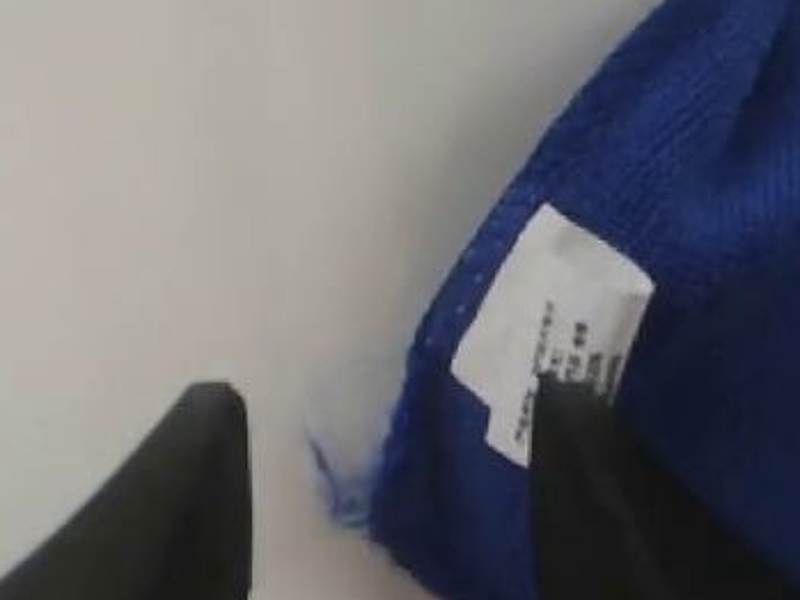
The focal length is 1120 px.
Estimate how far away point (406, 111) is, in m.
0.160
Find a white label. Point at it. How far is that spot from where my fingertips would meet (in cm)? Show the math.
Where the fingertips would meet: pixel (389, 462), depth ~ 12.0 cm
White label: pixel (567, 328), depth ~ 14.7 cm
Forward = object depth - fingertip depth = 14.7 - 12.0 = 2.7 cm
Right of the fingertips ~ 2.4 cm
Down from the fingertips ~ -1.0 cm
Distance = sqrt(forward**2 + right**2 + down**2) = sqrt(2.7**2 + 2.4**2 + (-1.0)**2) = 3.7 cm
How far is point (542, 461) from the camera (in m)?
0.111
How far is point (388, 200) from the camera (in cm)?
15.9
